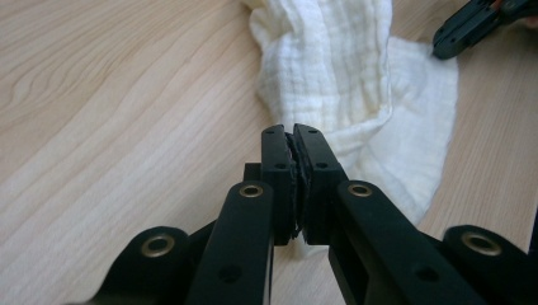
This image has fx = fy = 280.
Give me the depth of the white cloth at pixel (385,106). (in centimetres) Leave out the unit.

15.2

